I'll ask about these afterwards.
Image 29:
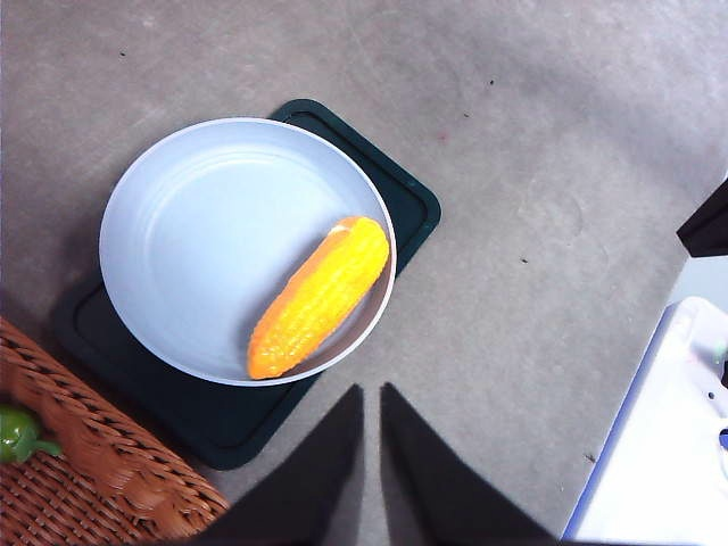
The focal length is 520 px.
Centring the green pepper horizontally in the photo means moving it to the right.
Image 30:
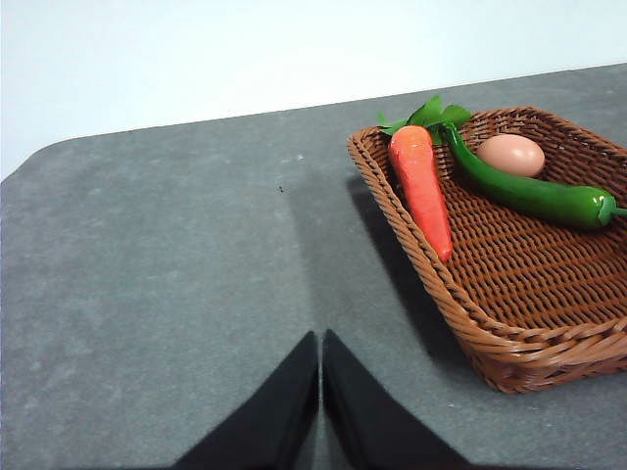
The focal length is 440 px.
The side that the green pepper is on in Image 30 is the right.
